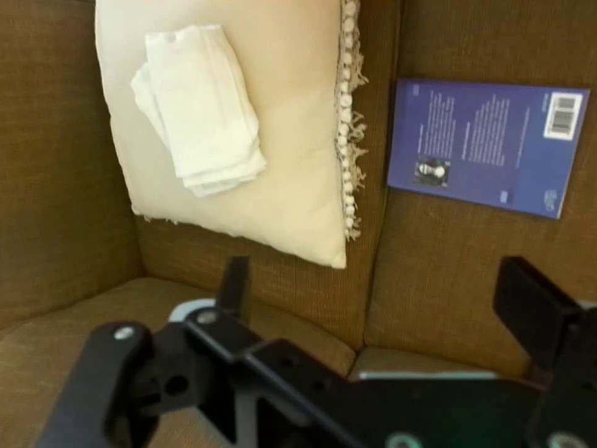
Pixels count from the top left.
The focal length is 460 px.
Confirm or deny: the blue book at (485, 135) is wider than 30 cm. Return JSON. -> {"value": false}
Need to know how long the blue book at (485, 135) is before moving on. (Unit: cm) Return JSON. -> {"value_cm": 22.9}
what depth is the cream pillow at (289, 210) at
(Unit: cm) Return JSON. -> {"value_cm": 65.7}
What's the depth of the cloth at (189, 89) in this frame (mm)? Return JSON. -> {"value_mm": 562}
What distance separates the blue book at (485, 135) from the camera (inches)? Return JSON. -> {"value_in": 23.5}
